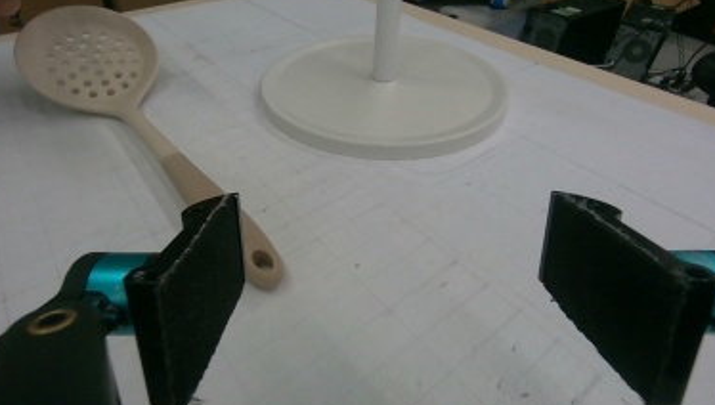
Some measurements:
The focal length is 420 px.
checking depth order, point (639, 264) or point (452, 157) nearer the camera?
point (639, 264)
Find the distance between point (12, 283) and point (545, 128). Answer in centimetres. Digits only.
34.9
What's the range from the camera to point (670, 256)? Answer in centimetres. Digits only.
7.0
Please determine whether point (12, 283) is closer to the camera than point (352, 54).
Yep
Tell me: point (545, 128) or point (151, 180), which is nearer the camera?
point (151, 180)
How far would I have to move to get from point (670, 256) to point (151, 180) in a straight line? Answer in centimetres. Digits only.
27.0
